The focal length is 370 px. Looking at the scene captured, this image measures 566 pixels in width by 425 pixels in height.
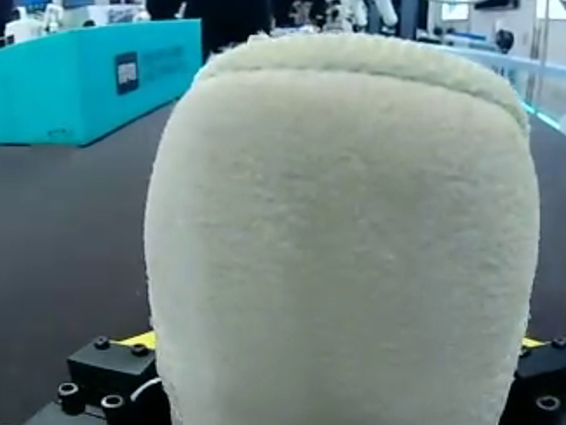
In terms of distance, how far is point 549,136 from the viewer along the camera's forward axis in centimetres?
42.2

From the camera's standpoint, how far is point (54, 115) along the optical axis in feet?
1.261

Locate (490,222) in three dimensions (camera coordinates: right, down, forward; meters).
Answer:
(0.027, 0.002, 0.042)

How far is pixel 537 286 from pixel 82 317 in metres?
0.243

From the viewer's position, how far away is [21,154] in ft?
1.258

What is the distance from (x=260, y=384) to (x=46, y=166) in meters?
0.399

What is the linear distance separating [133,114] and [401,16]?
3312 millimetres

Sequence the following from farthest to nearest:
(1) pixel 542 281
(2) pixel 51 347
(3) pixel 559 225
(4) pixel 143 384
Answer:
(3) pixel 559 225
(1) pixel 542 281
(2) pixel 51 347
(4) pixel 143 384

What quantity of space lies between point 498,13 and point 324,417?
543.4 centimetres

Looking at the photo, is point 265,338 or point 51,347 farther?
point 51,347

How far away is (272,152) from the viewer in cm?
4.4

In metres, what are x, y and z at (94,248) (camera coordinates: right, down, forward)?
(-0.123, 0.025, 0.217)

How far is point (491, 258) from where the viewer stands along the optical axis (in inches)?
1.70

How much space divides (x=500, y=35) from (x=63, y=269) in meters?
4.602

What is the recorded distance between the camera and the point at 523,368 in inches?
2.36

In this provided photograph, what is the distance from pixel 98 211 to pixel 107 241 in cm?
4.6

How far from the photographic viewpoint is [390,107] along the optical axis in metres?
0.042

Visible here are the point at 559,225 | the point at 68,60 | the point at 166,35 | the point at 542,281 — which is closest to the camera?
the point at 542,281

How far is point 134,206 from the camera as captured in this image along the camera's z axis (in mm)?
266

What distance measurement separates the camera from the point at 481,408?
46mm

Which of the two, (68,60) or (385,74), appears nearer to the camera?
(385,74)

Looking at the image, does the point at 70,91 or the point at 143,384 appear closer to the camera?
the point at 143,384

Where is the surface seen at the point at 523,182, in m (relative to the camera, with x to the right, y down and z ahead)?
(0.033, -0.004, 0.043)
